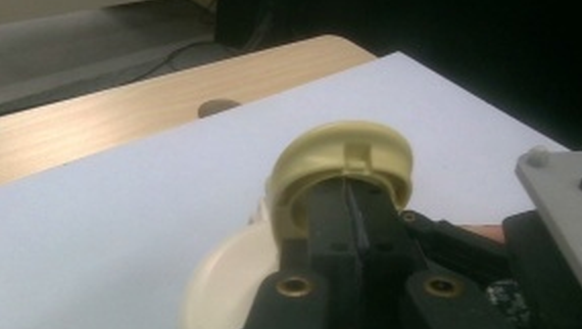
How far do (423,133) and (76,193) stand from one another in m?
0.298

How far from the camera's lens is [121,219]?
279 millimetres

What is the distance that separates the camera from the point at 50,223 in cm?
26.8

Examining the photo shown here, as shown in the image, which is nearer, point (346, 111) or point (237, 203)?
point (237, 203)

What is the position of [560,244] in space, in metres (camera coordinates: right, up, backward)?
(0.063, -0.019, -0.101)

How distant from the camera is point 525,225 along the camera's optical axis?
116 mm

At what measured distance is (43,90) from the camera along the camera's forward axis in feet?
4.851

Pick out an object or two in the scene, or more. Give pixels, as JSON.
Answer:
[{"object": "cap", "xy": [344, 162]}]

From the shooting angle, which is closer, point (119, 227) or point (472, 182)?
point (119, 227)

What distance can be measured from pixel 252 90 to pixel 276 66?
0.064 m

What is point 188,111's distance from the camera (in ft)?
1.356

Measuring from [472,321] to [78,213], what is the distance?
26.7 centimetres

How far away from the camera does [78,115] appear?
15.06 inches

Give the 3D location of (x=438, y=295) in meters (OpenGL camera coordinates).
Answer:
(0.023, -0.020, -0.068)

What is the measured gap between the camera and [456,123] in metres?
0.441

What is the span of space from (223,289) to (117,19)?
2051 millimetres

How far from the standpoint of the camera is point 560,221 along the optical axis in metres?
0.104

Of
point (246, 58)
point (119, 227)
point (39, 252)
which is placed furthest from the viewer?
point (246, 58)
